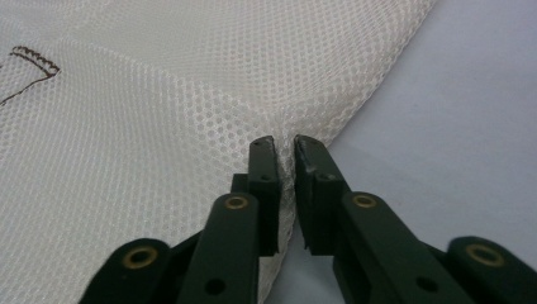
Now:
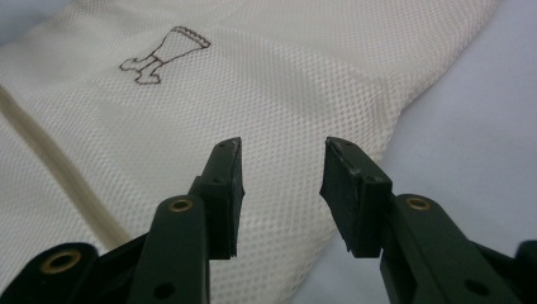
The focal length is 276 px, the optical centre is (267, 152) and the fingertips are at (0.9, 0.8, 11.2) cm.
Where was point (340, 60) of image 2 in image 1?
[222, 90]
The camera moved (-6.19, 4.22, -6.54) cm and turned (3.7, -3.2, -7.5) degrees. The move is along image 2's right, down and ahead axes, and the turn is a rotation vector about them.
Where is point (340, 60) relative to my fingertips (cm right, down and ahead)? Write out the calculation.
In image 1: (222, 90)
Lens distortion: small
Without the rotation = (222, 90) rotated by (-3.7, 3.2, 7.5) degrees = (245, 105)
Shift in x = 245 − 340 = -95 px
Pixels from centre = 245 − 267 = -22 px
Depth = (focal length × move right − pixels from centre × move ahead) / shift = (276 × (-6.19) − (-22) × (-6.54)) / (-95) = (-1708.44 − 143.88) / (-95) = -1852.32 / (-95) = 19.5 cm
Right of the camera = (x − centre x) × depth / focal length = (340 − 267) × 19.5 / 276 = 5.2 cm
Down from the camera = (y − centre y) × depth / focal length = (60 − 152) × 19.5 / 276 = -6.5 cm
From the fingertips = (right, down, depth) − fingertips = (5.2, -6.5, 19.5) − (0.9, 0.8, 11.2) = (4.3, -7.3, 8.3) cm
Between the fingers? no
